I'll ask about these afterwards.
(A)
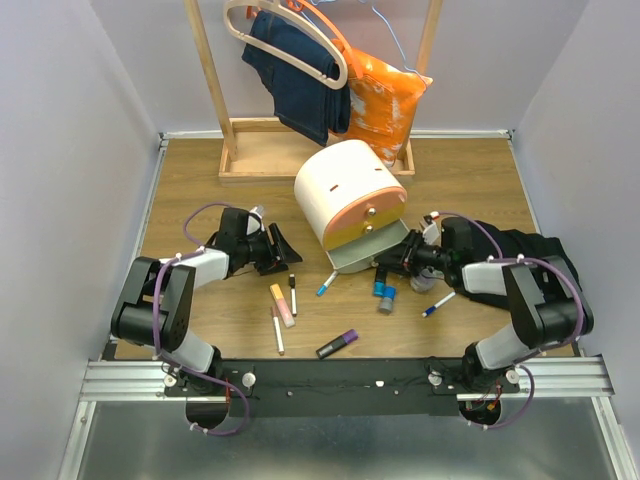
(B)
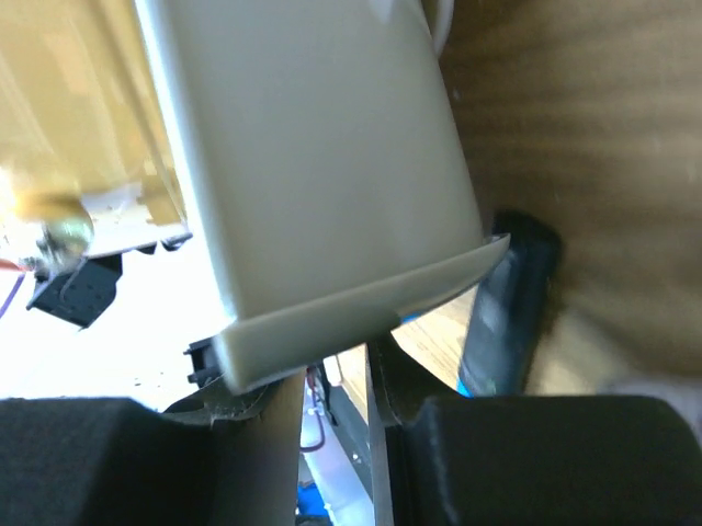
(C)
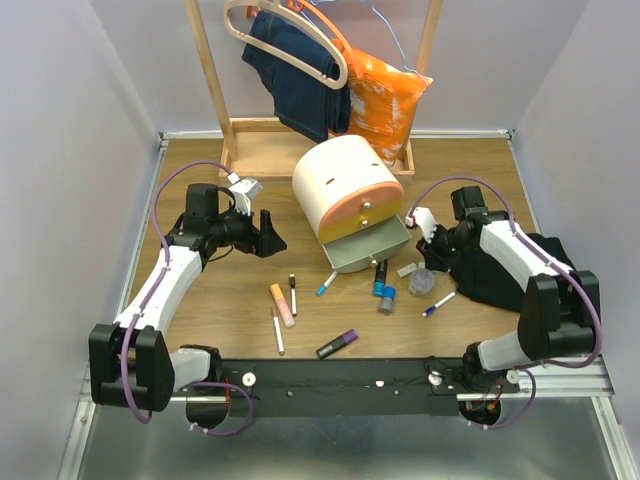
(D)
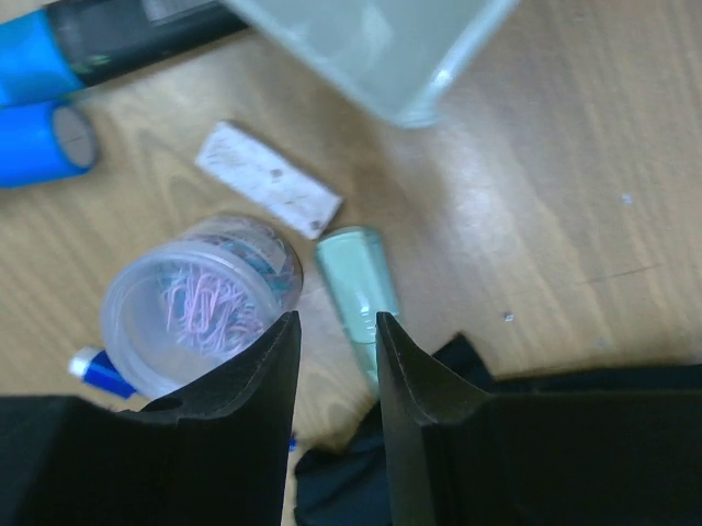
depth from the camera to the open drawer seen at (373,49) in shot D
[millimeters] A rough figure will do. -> 79 mm
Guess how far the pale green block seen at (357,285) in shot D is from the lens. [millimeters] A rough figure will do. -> 176 mm
